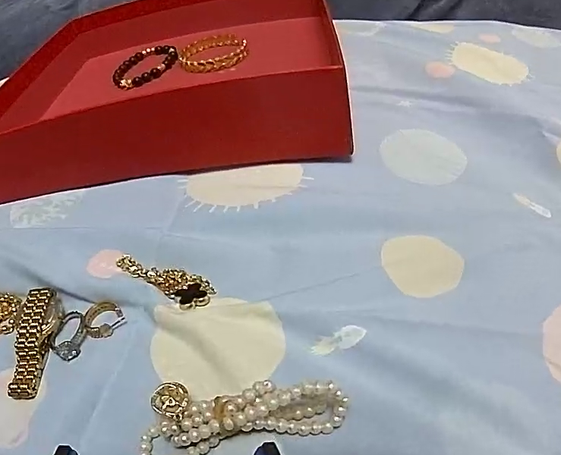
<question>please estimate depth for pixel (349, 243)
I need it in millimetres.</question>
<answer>198 millimetres</answer>
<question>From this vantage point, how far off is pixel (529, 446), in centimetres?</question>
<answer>12.5 centimetres</answer>
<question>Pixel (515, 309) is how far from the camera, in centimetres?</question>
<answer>16.5 centimetres</answer>
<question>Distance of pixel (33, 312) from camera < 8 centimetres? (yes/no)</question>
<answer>No</answer>
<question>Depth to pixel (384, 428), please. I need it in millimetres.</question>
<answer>137 millimetres</answer>
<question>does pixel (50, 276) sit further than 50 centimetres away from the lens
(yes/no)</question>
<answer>No</answer>
